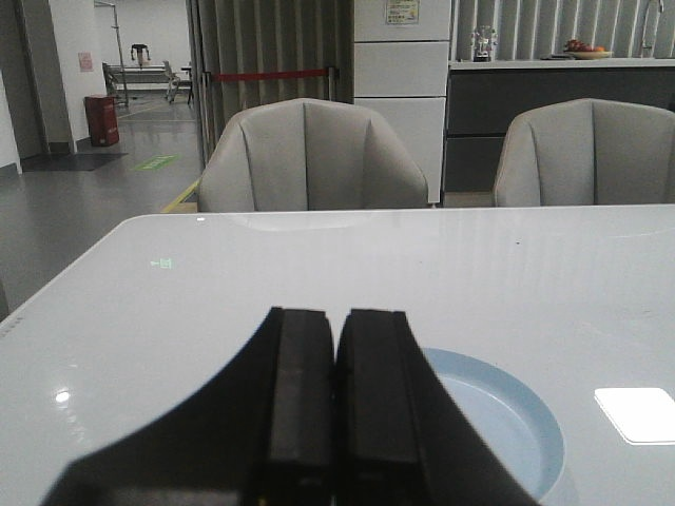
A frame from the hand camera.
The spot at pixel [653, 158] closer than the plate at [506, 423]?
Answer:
no
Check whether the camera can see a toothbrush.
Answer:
no
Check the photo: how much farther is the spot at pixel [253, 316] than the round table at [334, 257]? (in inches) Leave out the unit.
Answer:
can't see any round table
